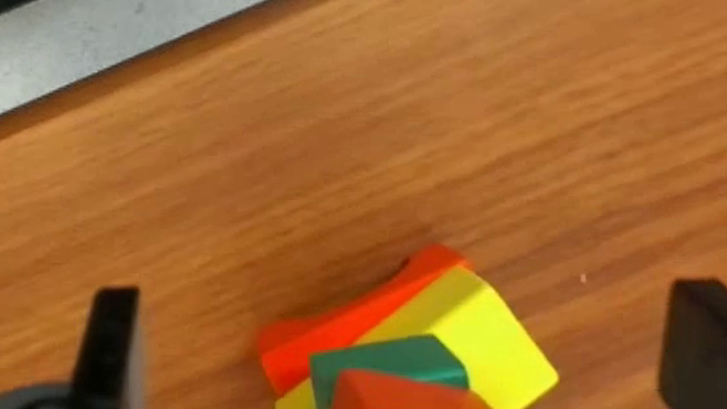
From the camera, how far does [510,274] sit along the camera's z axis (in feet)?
0.95

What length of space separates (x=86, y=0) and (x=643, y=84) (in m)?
0.87

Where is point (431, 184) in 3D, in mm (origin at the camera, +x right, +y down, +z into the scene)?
(19, -6, 286)

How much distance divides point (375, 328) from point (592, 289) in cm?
8.0

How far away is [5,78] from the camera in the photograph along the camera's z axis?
104.0 cm

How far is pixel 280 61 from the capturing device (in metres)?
0.28

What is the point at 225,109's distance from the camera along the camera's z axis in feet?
0.91

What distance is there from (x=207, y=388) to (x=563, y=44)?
0.475ft

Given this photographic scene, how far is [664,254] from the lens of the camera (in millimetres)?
296

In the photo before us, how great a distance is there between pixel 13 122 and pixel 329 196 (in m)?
0.10

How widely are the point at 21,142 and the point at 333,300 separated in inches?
4.03

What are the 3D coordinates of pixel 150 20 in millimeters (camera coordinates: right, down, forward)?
(-237, -205, 1054)

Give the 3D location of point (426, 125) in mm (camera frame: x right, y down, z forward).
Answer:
(18, -23, 285)

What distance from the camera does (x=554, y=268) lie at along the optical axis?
0.29 meters

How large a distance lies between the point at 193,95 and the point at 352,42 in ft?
0.16

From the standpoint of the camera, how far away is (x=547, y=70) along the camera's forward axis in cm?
28.8

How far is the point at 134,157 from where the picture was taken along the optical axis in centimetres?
27.6

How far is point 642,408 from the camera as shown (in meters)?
0.30
